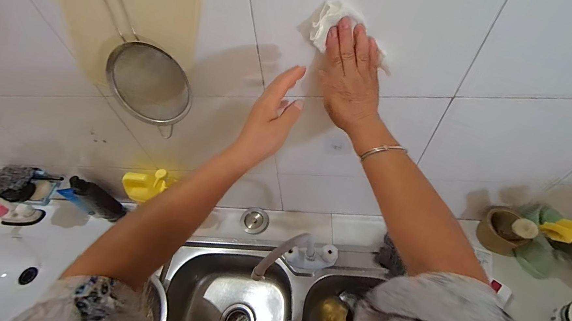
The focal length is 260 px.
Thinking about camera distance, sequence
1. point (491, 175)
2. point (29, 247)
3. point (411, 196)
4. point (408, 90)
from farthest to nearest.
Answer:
1. point (29, 247)
2. point (491, 175)
3. point (408, 90)
4. point (411, 196)

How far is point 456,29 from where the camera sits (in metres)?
0.377

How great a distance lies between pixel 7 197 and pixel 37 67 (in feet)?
1.552

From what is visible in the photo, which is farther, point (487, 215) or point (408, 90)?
point (487, 215)

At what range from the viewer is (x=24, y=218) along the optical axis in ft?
2.827

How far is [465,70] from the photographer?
41.0cm

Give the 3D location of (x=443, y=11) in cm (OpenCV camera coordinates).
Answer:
(22.5, -21.2, 37.2)

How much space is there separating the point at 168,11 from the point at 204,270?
29.61 inches

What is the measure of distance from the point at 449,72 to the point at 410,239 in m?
0.274

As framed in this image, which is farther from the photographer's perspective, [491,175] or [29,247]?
[29,247]

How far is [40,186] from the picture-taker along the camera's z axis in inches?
30.09

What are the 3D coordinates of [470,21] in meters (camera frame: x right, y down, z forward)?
(0.256, -0.194, 0.364)

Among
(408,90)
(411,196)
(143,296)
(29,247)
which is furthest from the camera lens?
(29,247)

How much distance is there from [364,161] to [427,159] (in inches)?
20.06

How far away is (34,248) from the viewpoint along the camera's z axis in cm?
88.8

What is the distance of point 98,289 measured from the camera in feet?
0.898

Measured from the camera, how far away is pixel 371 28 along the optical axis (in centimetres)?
41.2

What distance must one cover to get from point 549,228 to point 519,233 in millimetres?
78

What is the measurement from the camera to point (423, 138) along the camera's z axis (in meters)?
0.512

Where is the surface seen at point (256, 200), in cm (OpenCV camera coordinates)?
(-9.8, 13.2, 85.8)

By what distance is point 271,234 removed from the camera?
2.590 ft

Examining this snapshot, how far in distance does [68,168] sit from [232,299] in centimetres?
65.0

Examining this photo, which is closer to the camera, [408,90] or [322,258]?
[408,90]
